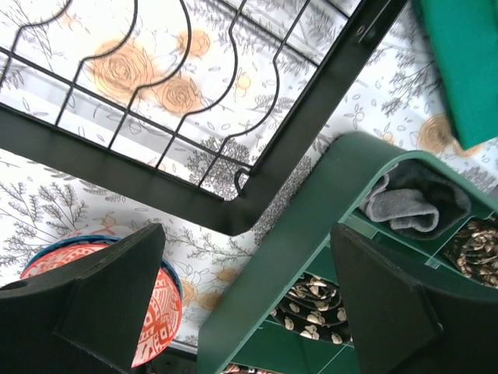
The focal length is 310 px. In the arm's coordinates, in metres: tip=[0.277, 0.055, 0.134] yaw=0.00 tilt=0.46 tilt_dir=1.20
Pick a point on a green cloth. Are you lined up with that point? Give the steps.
Green cloth: at (462, 26)
Where the gripper would land: (225, 159)
Offset right in the picture ~ 0.169 m
Offset up in the picture ~ 0.093 m
Picture right, in the arm's axes = (cos(yaw), sin(yaw)) = (cos(0.00), sin(0.00)) = (1.000, 0.000)
Picture up, in the arm's axes = (-sin(yaw), cos(yaw)) = (0.000, 1.000)
Move = offset right * picture right + offset up * picture up = 0.169 * (1.000, 0.000) + 0.093 * (0.000, 1.000) = (0.169, 0.093) m
Target = tip + move = (0.277, 0.055) + (0.169, 0.093) = (0.446, 0.148) m
Distance to move = sqrt(0.169**2 + 0.093**2) = 0.193 m
Lined up (within 0.02 m)? 0.193 >= 0.02, so no
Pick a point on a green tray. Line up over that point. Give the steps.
Green tray: at (239, 334)
Where the gripper would land: (225, 159)
Offset right in the picture ~ 0.002 m
Offset up in the picture ~ -0.139 m
Picture right, in the arm's axes = (cos(yaw), sin(yaw)) = (cos(0.00), sin(0.00)) = (1.000, 0.000)
Picture up, in the arm's axes = (-sin(yaw), cos(yaw)) = (0.000, 1.000)
Move = offset right * picture right + offset up * picture up = 0.002 * (1.000, 0.000) + (-0.139) * (0.000, 1.000) = (0.002, -0.139) m
Target = tip + move = (0.277, 0.055) + (0.002, -0.139) = (0.279, -0.084) m
Distance to move = sqrt(0.002**2 + (-0.139)**2) = 0.139 m
Lined up to begin with (within 0.02 m)? 0.139 >= 0.02, so no
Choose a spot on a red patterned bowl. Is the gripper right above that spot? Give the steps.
Red patterned bowl: at (161, 323)
Where the gripper would land: (225, 159)
Offset right in the picture ~ -0.062 m
Offset up in the picture ~ -0.128 m
Picture right, in the arm's axes = (cos(yaw), sin(yaw)) = (cos(0.00), sin(0.00)) = (1.000, 0.000)
Picture up, in the arm's axes = (-sin(yaw), cos(yaw)) = (0.000, 1.000)
Move = offset right * picture right + offset up * picture up = -0.062 * (1.000, 0.000) + (-0.128) * (0.000, 1.000) = (-0.062, -0.128) m
Target = tip + move = (0.277, 0.055) + (-0.062, -0.128) = (0.215, -0.073) m
Distance to move = sqrt((-0.062)**2 + (-0.128)**2) = 0.142 m
Lined up (within 0.02 m)? 0.142 >= 0.02, so no
